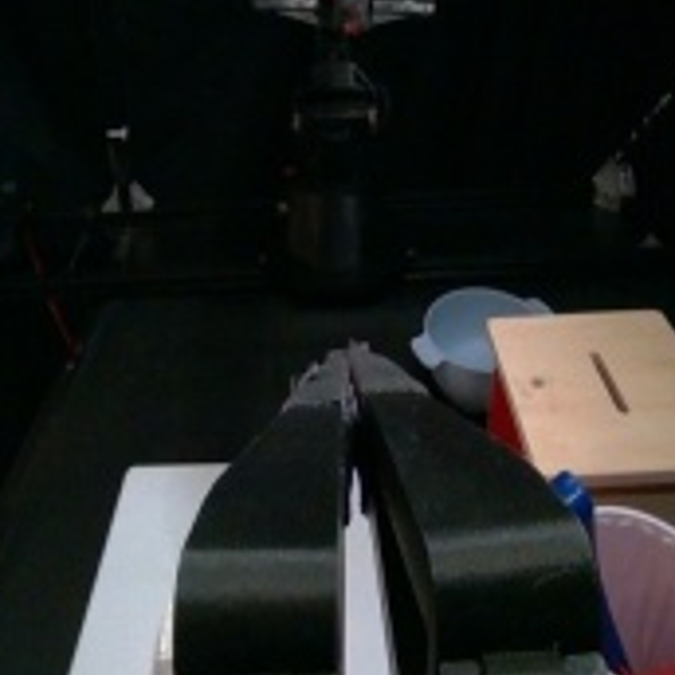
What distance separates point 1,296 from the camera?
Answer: 869 millimeters
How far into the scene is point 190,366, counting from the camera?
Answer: 727 millimeters
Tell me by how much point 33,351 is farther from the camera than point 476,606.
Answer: 837 millimeters
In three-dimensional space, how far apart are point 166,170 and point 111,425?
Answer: 482 millimeters
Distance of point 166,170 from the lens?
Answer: 1038 millimeters
